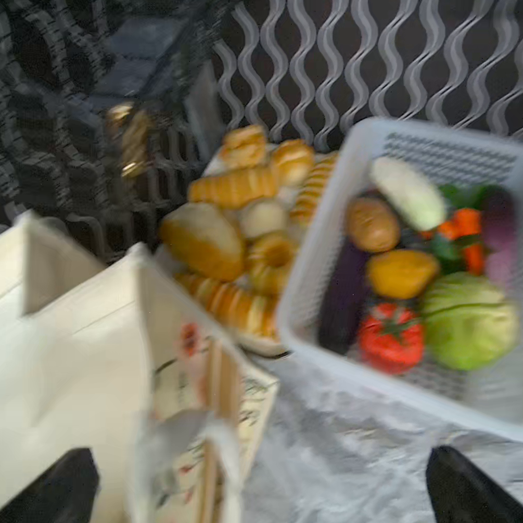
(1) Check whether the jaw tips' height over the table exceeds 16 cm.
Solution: Yes.
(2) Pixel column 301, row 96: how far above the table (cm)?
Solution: It's 9.9 cm up.
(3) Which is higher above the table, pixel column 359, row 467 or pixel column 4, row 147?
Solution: Pixel column 4, row 147 is higher.
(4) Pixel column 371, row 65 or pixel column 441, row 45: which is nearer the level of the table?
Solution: It's pixel column 371, row 65.
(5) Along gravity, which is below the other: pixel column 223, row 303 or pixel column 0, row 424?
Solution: It's pixel column 223, row 303.
